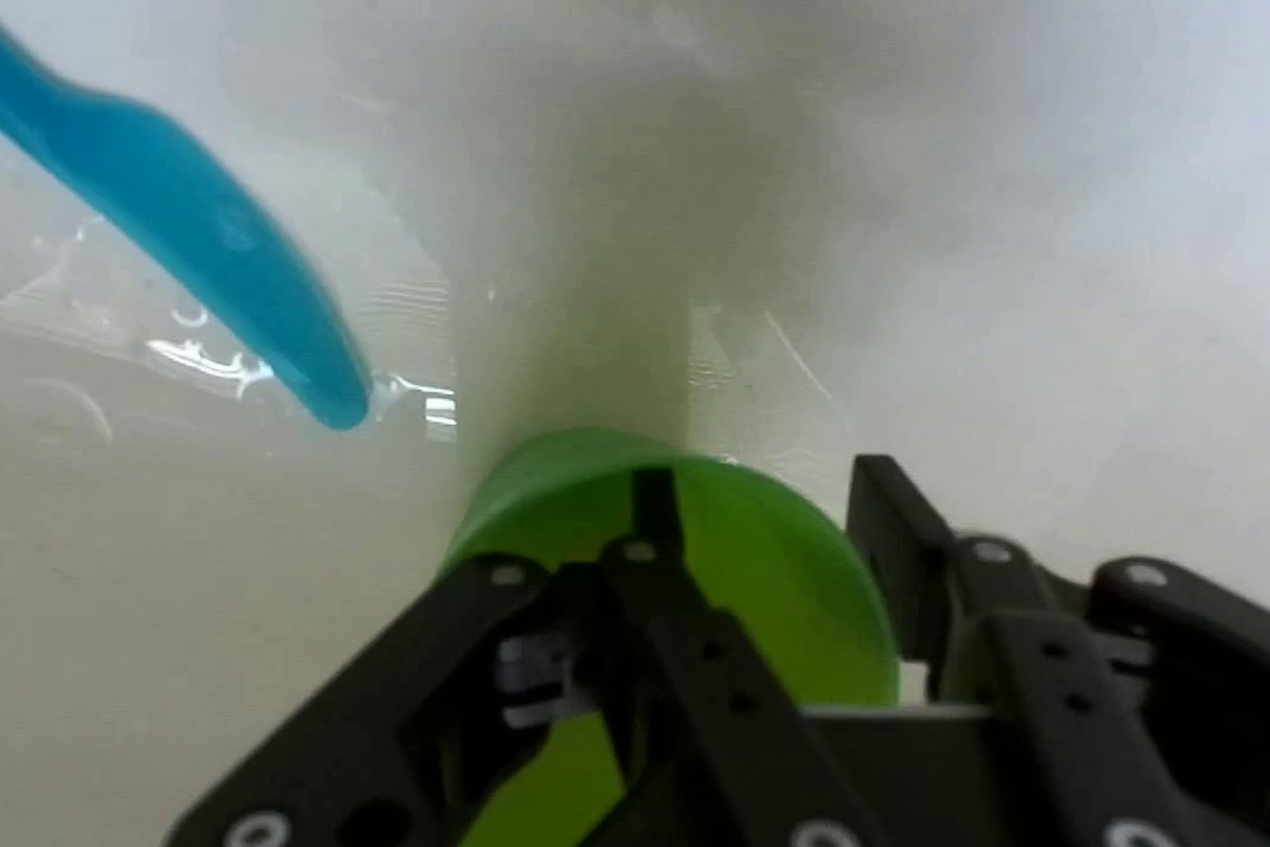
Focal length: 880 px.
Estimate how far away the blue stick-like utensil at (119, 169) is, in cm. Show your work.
Real span ≈ 2.2 cm
Endpoints: (89, 205), (166, 115)
Span in the image = √((166 − 89)² + (205 − 115)²) = 118 px
Distance from the camera = focal length × real span ÷ span in the image = 880 × 2.2 ÷ 118 = 16.4 cm
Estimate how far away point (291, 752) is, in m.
0.087
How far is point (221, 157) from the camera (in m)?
0.170
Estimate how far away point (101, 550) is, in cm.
20.7
